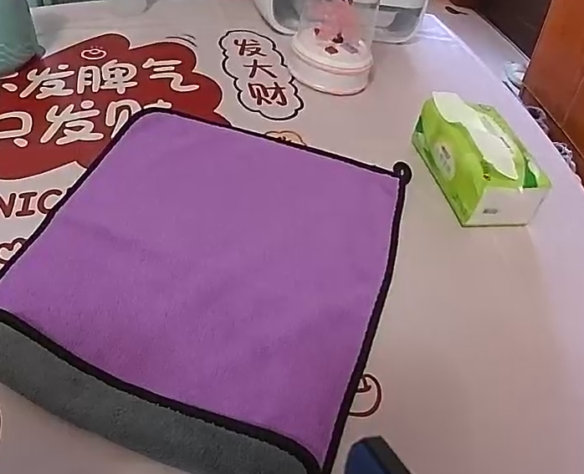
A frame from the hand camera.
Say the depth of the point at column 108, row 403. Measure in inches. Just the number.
12.1
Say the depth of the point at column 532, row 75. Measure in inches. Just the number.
86.0
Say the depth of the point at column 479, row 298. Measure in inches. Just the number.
17.6
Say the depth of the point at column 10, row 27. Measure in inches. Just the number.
20.4
